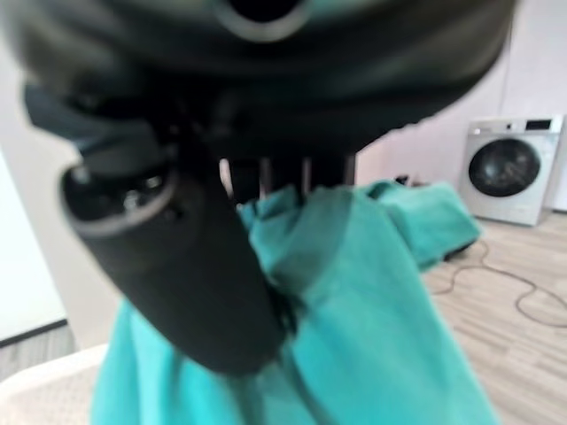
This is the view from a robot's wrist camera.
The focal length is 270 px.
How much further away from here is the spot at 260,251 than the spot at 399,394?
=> 22 mm
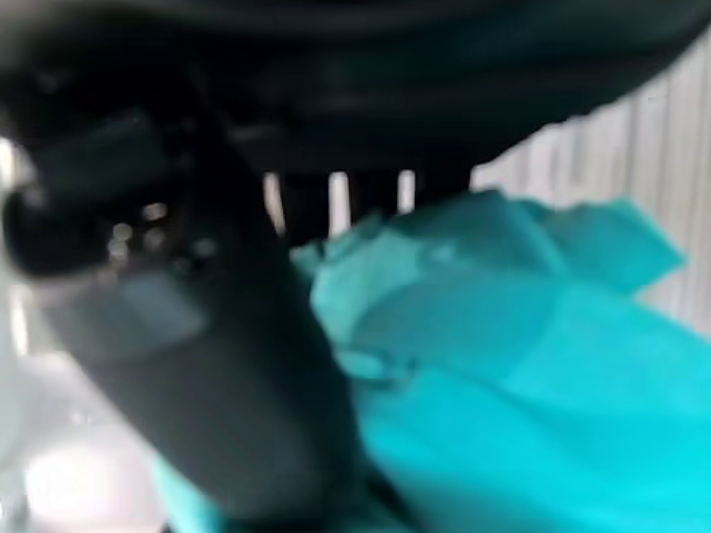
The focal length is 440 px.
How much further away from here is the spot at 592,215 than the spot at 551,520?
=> 47 mm
